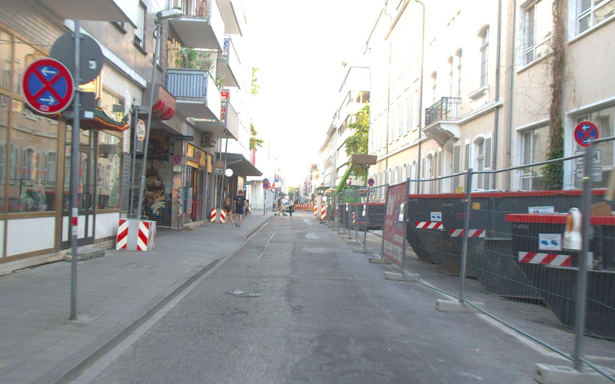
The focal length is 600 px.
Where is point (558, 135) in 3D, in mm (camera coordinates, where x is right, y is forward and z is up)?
(6826, 16201, 1463)

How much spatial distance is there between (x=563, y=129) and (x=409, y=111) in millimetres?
21099

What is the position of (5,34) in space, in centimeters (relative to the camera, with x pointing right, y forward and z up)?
(-463, 911, 231)

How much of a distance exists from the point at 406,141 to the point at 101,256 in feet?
91.2

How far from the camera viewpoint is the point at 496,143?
20908 millimetres

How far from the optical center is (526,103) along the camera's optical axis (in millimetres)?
18885

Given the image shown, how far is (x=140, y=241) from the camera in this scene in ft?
49.8

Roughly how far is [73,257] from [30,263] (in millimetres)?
1711

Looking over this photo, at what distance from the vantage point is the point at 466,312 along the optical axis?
28.2ft

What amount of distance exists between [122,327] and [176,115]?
13739 millimetres

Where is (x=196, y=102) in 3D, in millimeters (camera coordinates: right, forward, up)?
(-3862, 20662, 2973)

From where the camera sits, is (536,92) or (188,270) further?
(536,92)

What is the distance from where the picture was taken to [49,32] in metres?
10.8

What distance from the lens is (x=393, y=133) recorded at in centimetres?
4265

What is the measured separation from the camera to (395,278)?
39.7ft

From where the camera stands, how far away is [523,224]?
701 centimetres

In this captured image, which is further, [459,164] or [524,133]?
[459,164]

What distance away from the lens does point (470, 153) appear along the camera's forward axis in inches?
937

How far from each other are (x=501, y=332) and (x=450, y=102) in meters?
22.4

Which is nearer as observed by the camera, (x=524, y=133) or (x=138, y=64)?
(x=138, y=64)

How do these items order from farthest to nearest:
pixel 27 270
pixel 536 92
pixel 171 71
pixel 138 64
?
pixel 171 71
pixel 536 92
pixel 138 64
pixel 27 270

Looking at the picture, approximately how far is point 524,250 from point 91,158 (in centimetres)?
982

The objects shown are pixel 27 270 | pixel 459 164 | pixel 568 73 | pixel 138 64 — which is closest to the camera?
pixel 27 270
